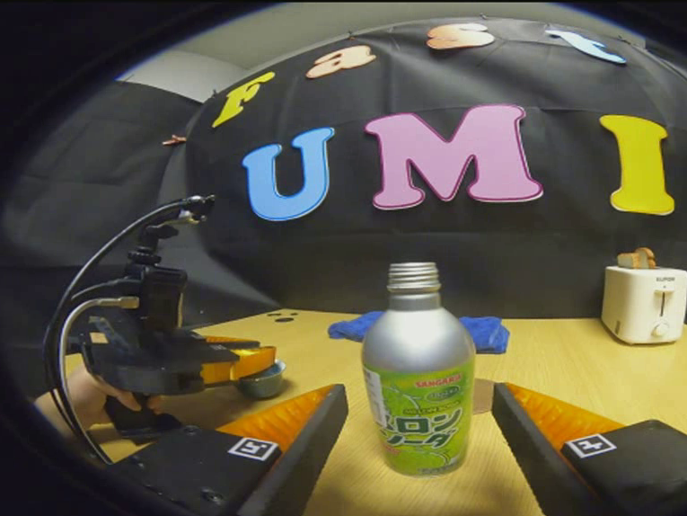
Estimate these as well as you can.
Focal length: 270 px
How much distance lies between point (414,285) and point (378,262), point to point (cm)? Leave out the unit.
50.8
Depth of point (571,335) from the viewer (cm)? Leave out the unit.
34.5
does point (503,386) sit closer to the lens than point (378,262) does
yep
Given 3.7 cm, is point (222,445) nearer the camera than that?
nope
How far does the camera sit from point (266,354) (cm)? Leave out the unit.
29.6
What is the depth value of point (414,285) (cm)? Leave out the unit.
13.8
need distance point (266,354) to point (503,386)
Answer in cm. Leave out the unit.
26.3
